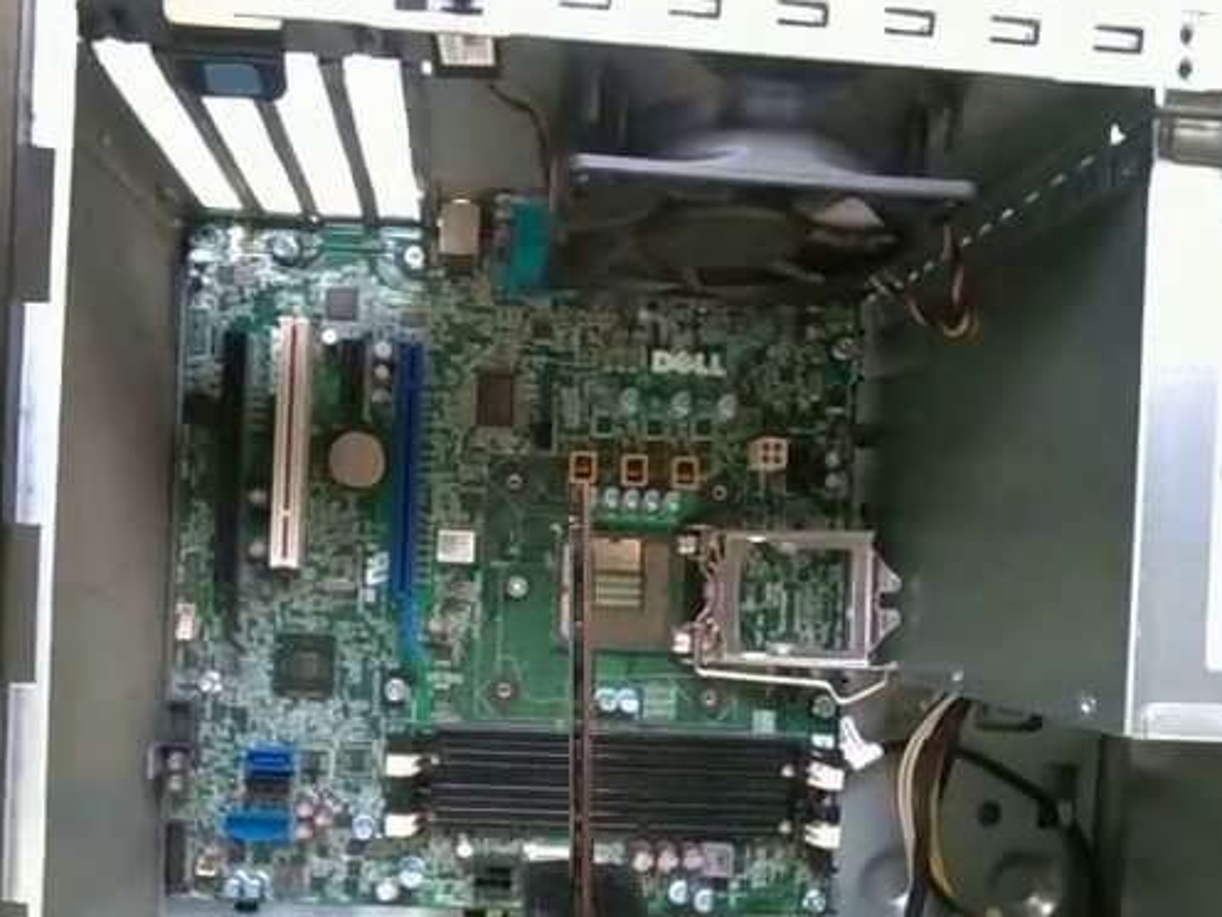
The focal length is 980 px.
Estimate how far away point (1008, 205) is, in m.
0.264
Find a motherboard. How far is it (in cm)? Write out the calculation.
Position in the image: (397, 420)
Endpoints: (490, 910), (525, 297)
Span in the image = √((525 − 490)² + (910 − 297)²) = 614 px
Actual span ≈ 22.2 cm
Depth = focal length × actual span / span in the image = 980 × 22.2 / 614 = 35.4 cm
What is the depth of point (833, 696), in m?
0.336
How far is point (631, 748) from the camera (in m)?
0.350
